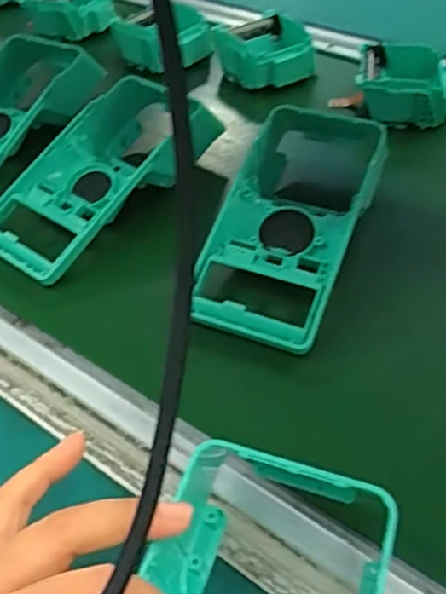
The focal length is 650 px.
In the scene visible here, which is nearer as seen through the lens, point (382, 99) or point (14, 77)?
point (382, 99)

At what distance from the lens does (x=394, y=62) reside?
541 millimetres

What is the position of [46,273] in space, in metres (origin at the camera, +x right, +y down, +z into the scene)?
(-0.111, -0.015, 0.410)

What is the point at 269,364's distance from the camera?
0.372m

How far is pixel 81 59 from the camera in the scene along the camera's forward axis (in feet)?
1.711

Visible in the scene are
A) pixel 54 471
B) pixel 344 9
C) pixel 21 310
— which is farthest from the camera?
pixel 344 9

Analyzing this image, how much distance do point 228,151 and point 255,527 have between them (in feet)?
0.995

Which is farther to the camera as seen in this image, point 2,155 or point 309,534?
point 2,155

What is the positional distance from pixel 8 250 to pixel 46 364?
0.102 m

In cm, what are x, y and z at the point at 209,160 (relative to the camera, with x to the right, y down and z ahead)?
(-1.1, -10.8, 51.2)

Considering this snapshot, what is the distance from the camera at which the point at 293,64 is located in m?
0.562

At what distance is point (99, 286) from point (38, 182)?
0.099 m

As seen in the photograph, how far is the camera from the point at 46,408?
0.345 metres

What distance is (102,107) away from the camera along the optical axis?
1.592ft

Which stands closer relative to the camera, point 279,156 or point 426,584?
point 426,584

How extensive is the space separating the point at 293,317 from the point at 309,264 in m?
0.036

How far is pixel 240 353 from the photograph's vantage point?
0.375 m

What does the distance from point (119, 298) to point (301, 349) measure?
0.123m

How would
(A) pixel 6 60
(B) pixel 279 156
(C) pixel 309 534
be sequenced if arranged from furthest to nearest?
1. (A) pixel 6 60
2. (B) pixel 279 156
3. (C) pixel 309 534

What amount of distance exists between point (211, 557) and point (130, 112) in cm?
34.7

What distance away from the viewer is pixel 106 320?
410mm

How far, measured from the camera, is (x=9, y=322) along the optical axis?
15.52 inches

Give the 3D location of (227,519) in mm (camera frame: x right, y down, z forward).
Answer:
(2, 97, 298)
